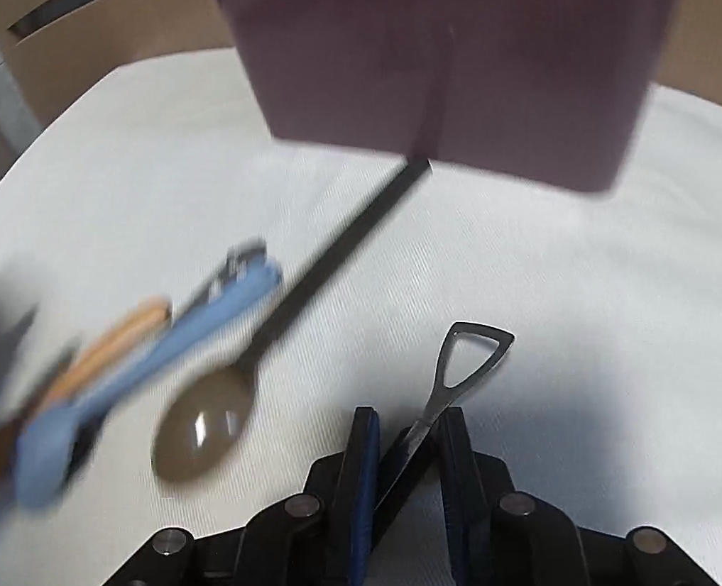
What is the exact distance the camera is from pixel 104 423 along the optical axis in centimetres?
14.3

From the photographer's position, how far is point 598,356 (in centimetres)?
12.4

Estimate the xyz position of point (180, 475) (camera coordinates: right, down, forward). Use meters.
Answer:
(-0.060, 0.059, 0.126)

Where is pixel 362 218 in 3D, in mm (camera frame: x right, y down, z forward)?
(0, -30, 174)

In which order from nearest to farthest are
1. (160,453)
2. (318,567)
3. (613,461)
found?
(318,567), (613,461), (160,453)

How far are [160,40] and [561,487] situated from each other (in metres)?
0.444

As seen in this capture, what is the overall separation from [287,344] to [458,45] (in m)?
0.120

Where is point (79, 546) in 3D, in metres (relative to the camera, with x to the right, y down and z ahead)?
(-0.108, 0.091, 0.116)

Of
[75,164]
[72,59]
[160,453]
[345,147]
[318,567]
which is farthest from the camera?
[72,59]

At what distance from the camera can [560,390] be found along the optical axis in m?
0.121

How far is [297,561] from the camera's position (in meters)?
0.067

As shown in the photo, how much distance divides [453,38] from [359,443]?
13.2 cm

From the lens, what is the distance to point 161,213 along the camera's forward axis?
203 mm

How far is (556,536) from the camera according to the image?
6.4cm

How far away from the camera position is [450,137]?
0.171m

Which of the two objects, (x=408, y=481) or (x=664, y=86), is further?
(x=664, y=86)

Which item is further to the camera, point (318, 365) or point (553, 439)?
point (318, 365)

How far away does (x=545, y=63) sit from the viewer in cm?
12.3

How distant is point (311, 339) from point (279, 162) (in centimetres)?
10.2

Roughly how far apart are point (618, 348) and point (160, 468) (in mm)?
159

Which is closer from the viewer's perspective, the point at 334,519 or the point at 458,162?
the point at 334,519

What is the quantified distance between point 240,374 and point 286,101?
12.7cm

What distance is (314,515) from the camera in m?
0.075
